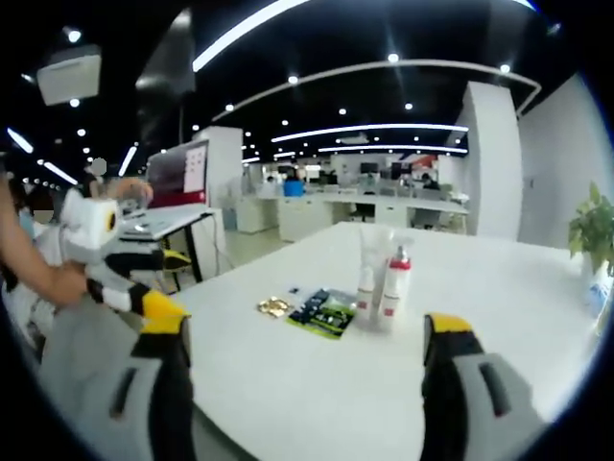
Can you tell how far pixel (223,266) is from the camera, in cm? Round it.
218cm
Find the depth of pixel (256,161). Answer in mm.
5521mm
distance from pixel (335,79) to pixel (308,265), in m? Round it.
3.45m
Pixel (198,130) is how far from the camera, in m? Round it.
4.20m
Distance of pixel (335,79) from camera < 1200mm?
No
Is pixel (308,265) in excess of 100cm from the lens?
No
